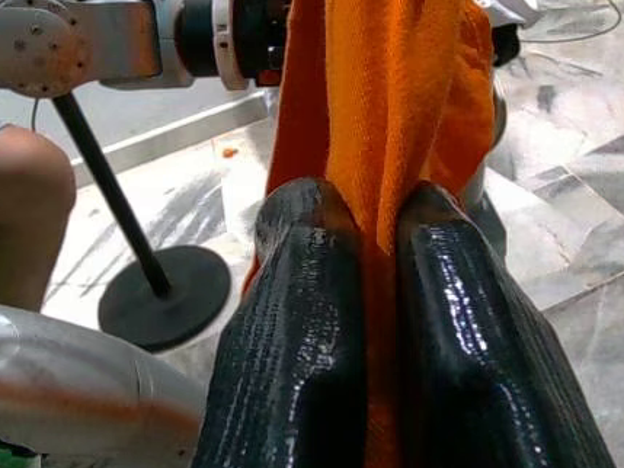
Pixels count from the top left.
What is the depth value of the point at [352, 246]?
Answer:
about 7.1 cm
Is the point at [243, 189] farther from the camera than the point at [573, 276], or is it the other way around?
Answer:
the point at [243, 189]
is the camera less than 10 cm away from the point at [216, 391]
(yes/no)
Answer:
yes
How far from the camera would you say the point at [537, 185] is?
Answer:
about 130.8 cm
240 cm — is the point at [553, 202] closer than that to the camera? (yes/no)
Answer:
yes
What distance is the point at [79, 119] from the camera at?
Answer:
about 100.4 cm
